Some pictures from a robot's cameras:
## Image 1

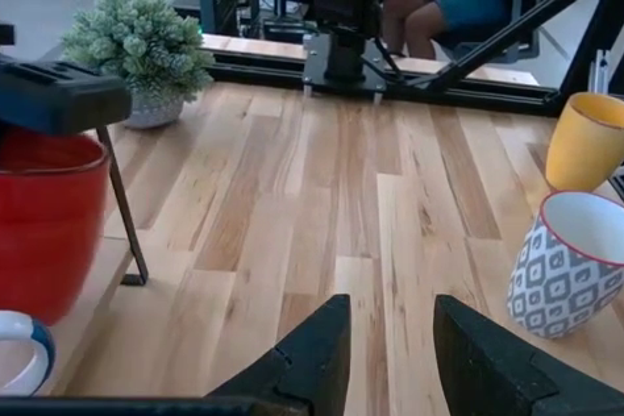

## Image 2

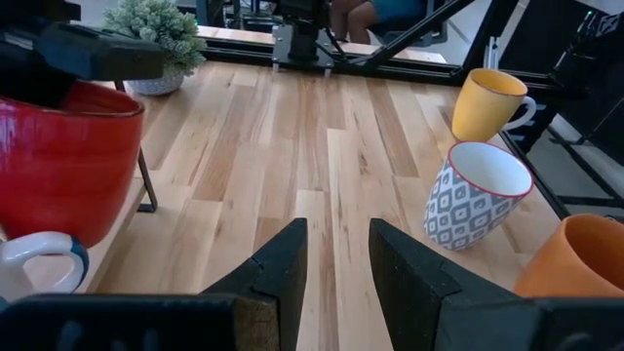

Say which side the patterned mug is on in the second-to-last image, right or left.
Right.
